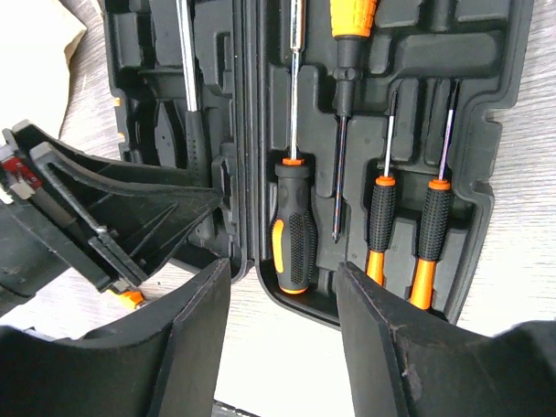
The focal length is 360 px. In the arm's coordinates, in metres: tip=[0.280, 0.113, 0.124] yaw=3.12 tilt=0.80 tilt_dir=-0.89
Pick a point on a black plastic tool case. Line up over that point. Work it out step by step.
Black plastic tool case: at (427, 45)
Going straight down, the gripper lands at: (363, 219)
Offset right in the picture ≈ 0.024 m
Offset up in the picture ≈ 0.097 m
Picture right, in the arm's axes = (cos(yaw), sin(yaw)) = (cos(3.12), sin(3.12)) = (-1.000, 0.022)
Picture up, in the arm's axes = (-sin(yaw), cos(yaw)) = (-0.022, -1.000)
Move = offset right · picture right + offset up · picture up = 0.024 · (-1.000, 0.022) + 0.097 · (-0.022, -1.000) = (-0.026, -0.096) m
Target = tip + move = (0.280, 0.113) + (-0.026, -0.096) = (0.254, 0.017) m
Distance to move = √((-0.026)² + (-0.096)²) = 0.099 m
Lined up already (within 0.02 m)? 0.099 ≥ 0.02, so no
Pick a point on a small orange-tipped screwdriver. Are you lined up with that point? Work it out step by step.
Small orange-tipped screwdriver: at (437, 203)
Going straight down, the gripper lands at: (363, 219)
Offset right in the picture ≈ 0.042 m
Offset up in the picture ≈ 0.016 m
Picture right, in the arm's axes = (cos(yaw), sin(yaw)) = (cos(3.12), sin(3.12)) = (-1.000, 0.022)
Picture up, in the arm's axes = (-sin(yaw), cos(yaw)) = (-0.022, -1.000)
Move = offset right · picture right + offset up · picture up = 0.042 · (-1.000, 0.022) + 0.016 · (-0.022, -1.000) = (-0.042, -0.015) m
Target = tip + move = (0.280, 0.113) + (-0.042, -0.015) = (0.238, 0.098) m
Distance to move = √((-0.042)² + (-0.015)²) = 0.045 m
Lined up (within 0.02 m)? 0.045 ≥ 0.02, so no
